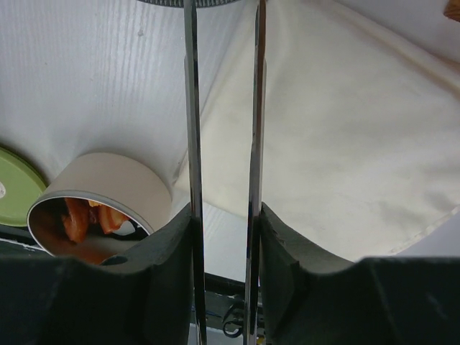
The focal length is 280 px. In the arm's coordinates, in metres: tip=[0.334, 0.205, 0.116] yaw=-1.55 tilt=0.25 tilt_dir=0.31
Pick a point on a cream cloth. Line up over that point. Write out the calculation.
Cream cloth: at (361, 158)
Where the gripper would land: (235, 126)
Gap right in the image ≈ 0.104 m
Gap up in the image ≈ -0.023 m
Image right, in the arm's axes = (cos(yaw), sin(yaw)) = (cos(-1.55), sin(-1.55)) = (0.021, -1.000)
Image up, in the arm's axes = (-sin(yaw), cos(yaw)) = (1.000, 0.021)
Move = gap right × image right + gap up × image up = 0.104 × (0.021, -1.000) + (-0.023) × (1.000, 0.021) = (-0.021, -0.104) m
Target = tip + move = (0.334, 0.205) + (-0.021, -0.104) = (0.313, 0.101) m
Distance to move = √((-0.021)² + (-0.104)²) = 0.106 m
Lined up already (within 0.02 m)? 0.106 ≥ 0.02, so no
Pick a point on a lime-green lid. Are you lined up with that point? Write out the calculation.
Lime-green lid: at (21, 185)
Where the gripper would land: (235, 126)
Gap right in the image ≈ -0.219 m
Gap up in the image ≈ -0.078 m
Image right, in the arm's axes = (cos(yaw), sin(yaw)) = (cos(-1.55), sin(-1.55)) = (0.021, -1.000)
Image up, in the arm's axes = (-sin(yaw), cos(yaw)) = (1.000, 0.021)
Move = gap right × image right + gap up × image up = -0.219 × (0.021, -1.000) + (-0.078) × (1.000, 0.021) = (-0.083, 0.217) m
Target = tip + move = (0.334, 0.205) + (-0.083, 0.217) = (0.251, 0.422) m
Distance to move = √((-0.083)² + 0.217²) = 0.232 m
Lined up (within 0.02 m)? 0.232 ≥ 0.02, so no
